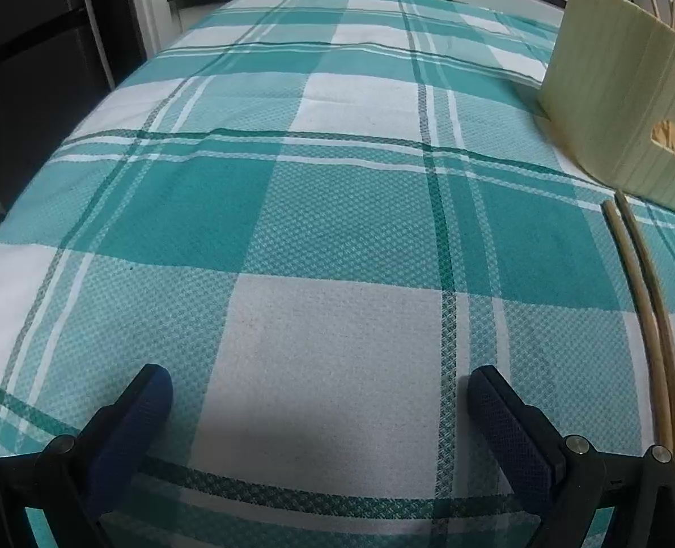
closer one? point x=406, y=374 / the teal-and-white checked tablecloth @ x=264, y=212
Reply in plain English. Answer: Point x=406, y=374, by the look of it.
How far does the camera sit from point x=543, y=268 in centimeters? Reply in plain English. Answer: It's 13.9 cm away.
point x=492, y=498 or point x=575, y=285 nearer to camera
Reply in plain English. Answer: It looks like point x=492, y=498 is nearer.
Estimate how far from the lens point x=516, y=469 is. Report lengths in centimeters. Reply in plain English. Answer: It's about 7.2 cm away.
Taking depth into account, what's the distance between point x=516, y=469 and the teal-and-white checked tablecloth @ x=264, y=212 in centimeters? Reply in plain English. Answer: ~13.5 cm
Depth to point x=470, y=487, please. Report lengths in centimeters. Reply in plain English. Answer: Roughly 9.0 cm.
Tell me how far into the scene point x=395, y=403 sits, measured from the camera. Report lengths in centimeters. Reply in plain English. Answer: 10.6 cm.
